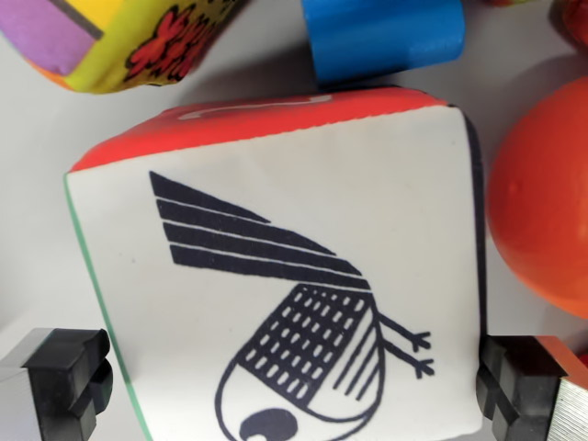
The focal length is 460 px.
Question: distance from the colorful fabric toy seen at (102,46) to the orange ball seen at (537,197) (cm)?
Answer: 10.5 cm

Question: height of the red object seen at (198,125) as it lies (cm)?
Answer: 7.5 cm

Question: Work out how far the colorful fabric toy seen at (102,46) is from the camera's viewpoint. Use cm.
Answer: 8.1 cm

